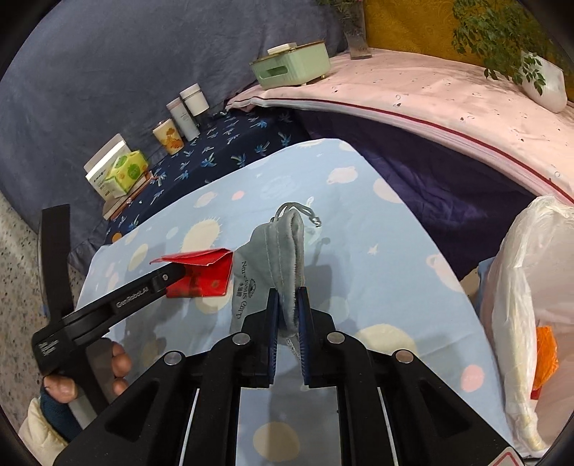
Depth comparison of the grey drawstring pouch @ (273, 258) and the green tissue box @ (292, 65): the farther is the green tissue box.
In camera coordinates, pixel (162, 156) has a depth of 77.0 cm.
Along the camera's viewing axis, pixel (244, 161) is 60.7 cm out.
